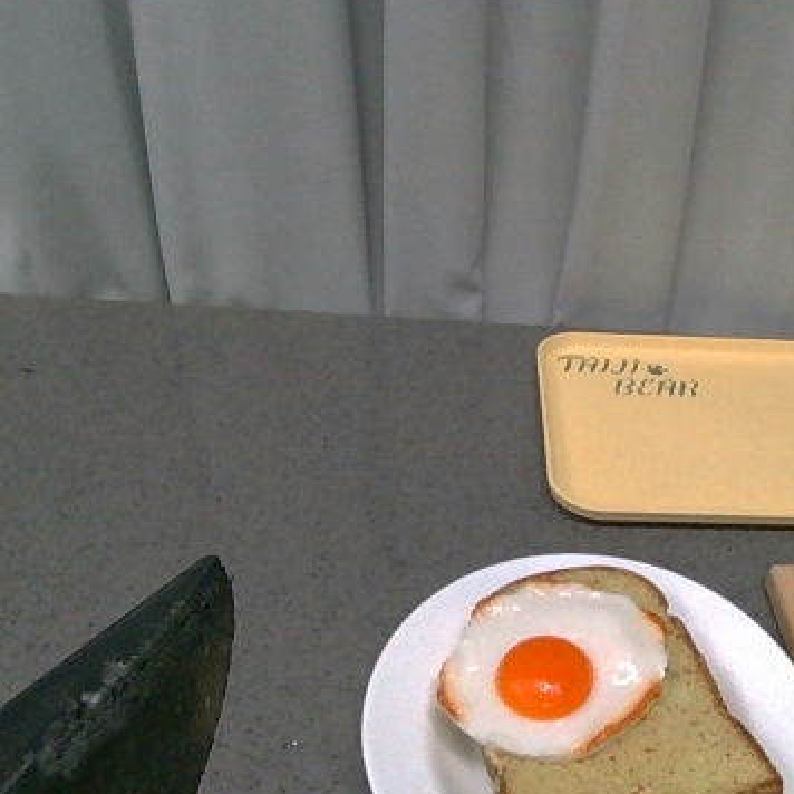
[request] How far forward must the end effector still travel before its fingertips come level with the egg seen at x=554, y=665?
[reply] About 18.9 centimeters along the axis.
